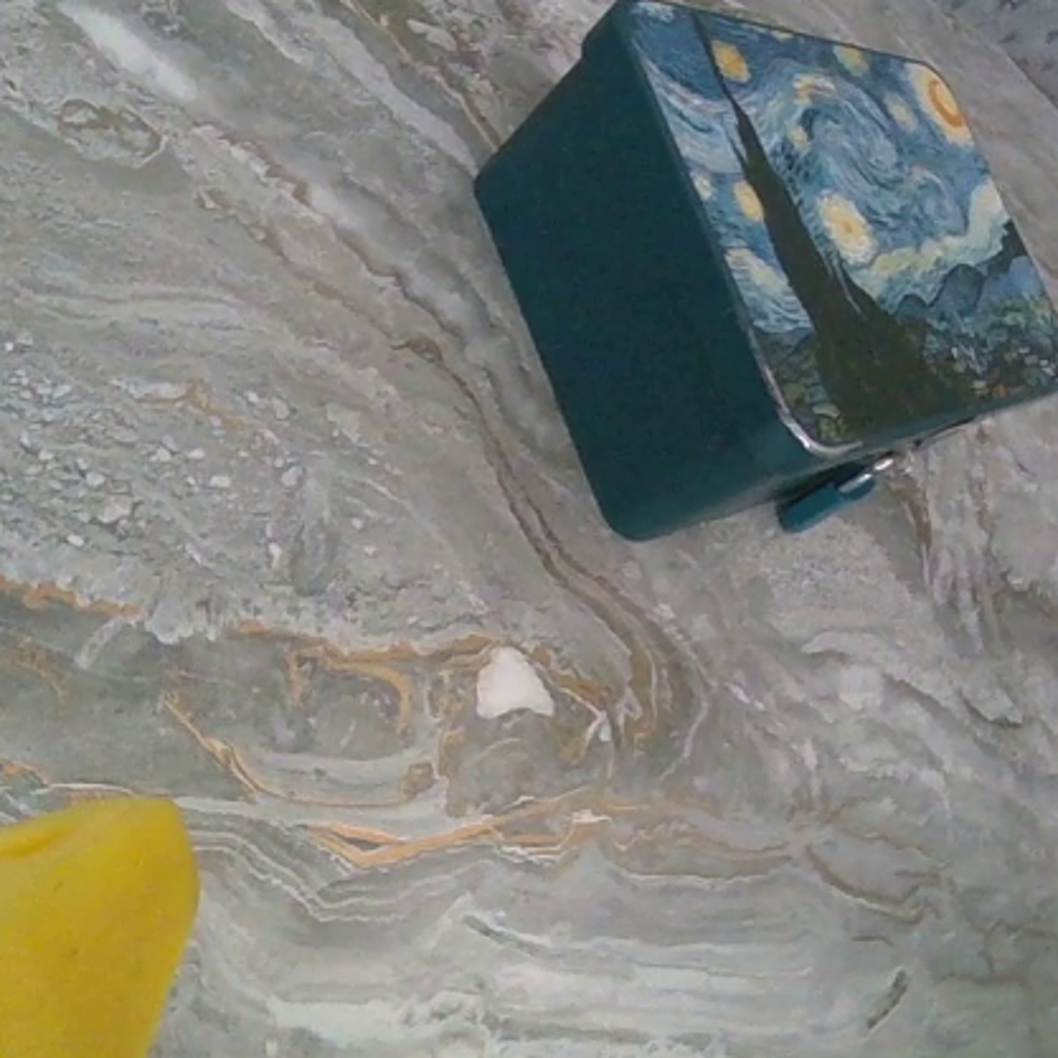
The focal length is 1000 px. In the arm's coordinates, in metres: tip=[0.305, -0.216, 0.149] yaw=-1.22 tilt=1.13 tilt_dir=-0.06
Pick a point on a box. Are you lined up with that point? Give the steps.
Box: pixel (678, 353)
Spot straight below the gripper: (211, 954)
Error right in the image ≈ 0.065 m
Error up in the image ≈ 0.137 m
Image right, in the arm's axes = (cos(yaw), sin(yaw)) = (cos(-1.22), sin(-1.22)) = (0.344, -0.939)
Image up, in the arm's axes = (-sin(yaw), cos(yaw)) = (0.939, 0.344)
Move = error right × image right + error up × image up = 0.065 × (0.344, -0.939) + 0.137 × (0.939, 0.344) = (0.151, -0.014) m
Target = tip + move = (0.305, -0.216) + (0.151, -0.014) = (0.456, -0.230) m
Distance to move = √(0.151² + (-0.014)²) = 0.152 m
Lined up (within 0.02 m)? 0.152 ≥ 0.02, so no
